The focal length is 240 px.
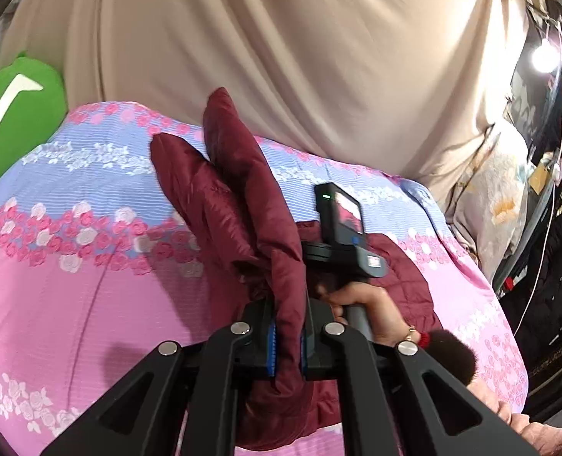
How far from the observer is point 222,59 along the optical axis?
0.42 meters

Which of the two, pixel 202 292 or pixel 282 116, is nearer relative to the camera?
pixel 202 292

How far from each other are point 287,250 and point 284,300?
0.081 feet

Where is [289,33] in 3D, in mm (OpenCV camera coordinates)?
(16, -431, 399)

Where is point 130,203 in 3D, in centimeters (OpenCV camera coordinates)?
(-28.1, -4.4, 38.0)

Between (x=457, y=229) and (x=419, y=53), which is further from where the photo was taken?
(x=457, y=229)

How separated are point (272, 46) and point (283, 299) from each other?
54.7cm

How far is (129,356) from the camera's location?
0.699 ft

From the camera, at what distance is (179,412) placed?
5.2cm

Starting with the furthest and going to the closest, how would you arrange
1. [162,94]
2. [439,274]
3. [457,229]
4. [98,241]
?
1. [457,229]
2. [439,274]
3. [162,94]
4. [98,241]

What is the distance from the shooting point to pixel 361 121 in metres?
0.62

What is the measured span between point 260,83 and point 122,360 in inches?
23.55

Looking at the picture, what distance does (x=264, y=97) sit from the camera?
1.710 ft

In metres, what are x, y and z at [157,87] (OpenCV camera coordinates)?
(-0.292, -0.327, 0.430)

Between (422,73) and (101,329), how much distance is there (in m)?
0.95

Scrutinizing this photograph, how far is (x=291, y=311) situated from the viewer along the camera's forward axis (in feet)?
0.28

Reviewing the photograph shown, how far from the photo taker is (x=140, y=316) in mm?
256

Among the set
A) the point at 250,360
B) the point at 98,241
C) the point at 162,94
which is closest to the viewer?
the point at 250,360

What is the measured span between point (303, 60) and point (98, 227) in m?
0.56

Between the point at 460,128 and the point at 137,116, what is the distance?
1.07 metres

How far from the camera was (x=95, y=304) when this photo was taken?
235mm

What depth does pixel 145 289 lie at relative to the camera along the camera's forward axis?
287 millimetres

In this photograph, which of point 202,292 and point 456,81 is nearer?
point 202,292
